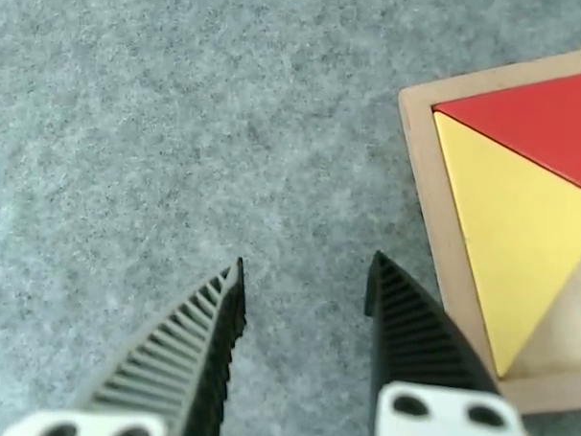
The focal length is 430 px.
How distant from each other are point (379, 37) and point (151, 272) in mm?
139

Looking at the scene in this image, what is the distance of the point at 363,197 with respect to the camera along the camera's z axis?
0.562ft

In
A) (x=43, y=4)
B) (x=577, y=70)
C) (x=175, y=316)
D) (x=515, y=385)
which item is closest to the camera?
(x=175, y=316)

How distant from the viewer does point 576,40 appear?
0.173 m

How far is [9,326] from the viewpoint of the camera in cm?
18.3

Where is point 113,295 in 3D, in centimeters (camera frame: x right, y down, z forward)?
(-7.3, 3.2, 17.8)

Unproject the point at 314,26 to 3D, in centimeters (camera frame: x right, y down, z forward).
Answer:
(1.1, -8.6, 19.5)

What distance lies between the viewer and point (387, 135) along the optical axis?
0.176 m

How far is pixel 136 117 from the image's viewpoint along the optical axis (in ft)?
0.648

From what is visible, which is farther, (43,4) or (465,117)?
(43,4)

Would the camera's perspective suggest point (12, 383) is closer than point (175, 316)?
No

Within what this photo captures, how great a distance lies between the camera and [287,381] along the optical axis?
0.522 ft

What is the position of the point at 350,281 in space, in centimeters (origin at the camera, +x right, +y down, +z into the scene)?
(2.3, 2.4, 16.4)

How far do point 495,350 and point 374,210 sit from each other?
63 millimetres

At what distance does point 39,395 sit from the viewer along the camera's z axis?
0.173 metres

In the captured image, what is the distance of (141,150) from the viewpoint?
0.193 m

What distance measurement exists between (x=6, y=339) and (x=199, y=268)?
0.291 feet

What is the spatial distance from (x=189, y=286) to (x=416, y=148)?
0.342ft

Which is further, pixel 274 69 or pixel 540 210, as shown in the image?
pixel 274 69

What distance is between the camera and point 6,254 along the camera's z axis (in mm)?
191

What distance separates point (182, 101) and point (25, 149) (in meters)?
0.079

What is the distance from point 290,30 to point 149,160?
8.7cm

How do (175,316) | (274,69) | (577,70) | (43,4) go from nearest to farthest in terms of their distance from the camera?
1. (175,316)
2. (577,70)
3. (274,69)
4. (43,4)
